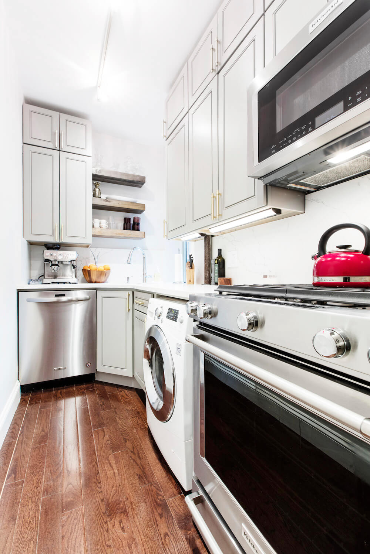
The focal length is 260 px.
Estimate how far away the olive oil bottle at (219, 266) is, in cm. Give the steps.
Endpoints: (218, 249), (217, 284)
Actual size ≈ 27.2 cm
Size in pixels = √((218 - 217)² + (284 - 249)²) = 35 px
Depth = focal length × actual size / size in pixels = 260 × 27.2 / 35 = 202.1 cm
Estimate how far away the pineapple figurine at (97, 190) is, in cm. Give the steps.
Endpoints: (96, 181), (96, 197)
Actual size ≈ 19.2 cm
Size in pixels = 197 - 181 = 16 px
Depth = focal length × actual size / size in pixels = 260 × 19.2 / 16 = 312.0 cm
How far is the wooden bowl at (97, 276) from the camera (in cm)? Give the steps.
Endpoints: (82, 271), (110, 272)
Actual size ≈ 30.0 cm
Size in pixels = √((110 - 82)² + (272 - 271)²) = 28 px
Depth = focal length × actual size / size in pixels = 260 × 30.0 / 28 = 278.6 cm
